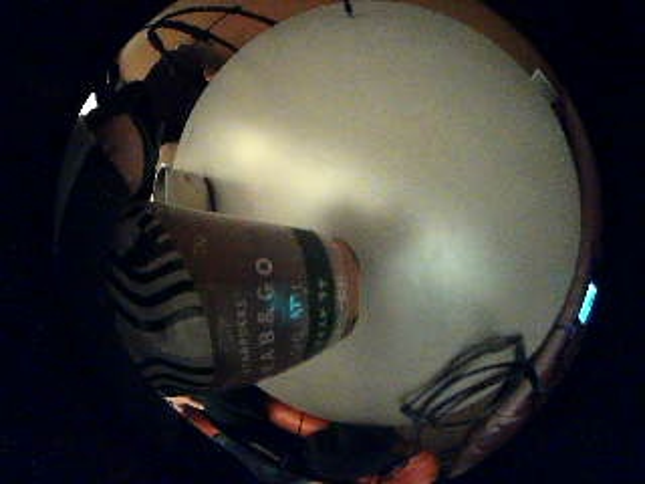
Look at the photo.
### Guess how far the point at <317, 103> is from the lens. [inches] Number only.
5.2

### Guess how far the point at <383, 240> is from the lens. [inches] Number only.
4.8

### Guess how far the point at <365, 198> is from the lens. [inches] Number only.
4.9

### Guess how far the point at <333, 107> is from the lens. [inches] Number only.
5.0

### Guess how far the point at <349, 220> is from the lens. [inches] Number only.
5.2

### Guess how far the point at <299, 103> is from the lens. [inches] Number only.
5.5

